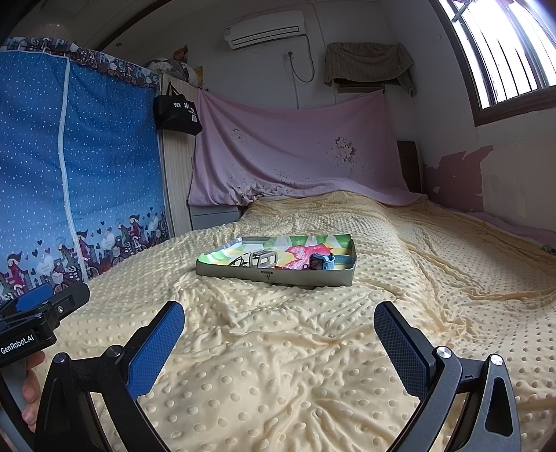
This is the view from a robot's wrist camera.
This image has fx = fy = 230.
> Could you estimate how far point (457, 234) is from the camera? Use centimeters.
75.1 centimeters
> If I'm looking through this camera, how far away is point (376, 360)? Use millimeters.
209 millimeters
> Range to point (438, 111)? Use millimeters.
1158 millimeters
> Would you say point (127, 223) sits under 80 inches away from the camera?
Yep
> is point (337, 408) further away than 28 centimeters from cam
Nope
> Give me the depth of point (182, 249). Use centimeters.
69.2 centimeters
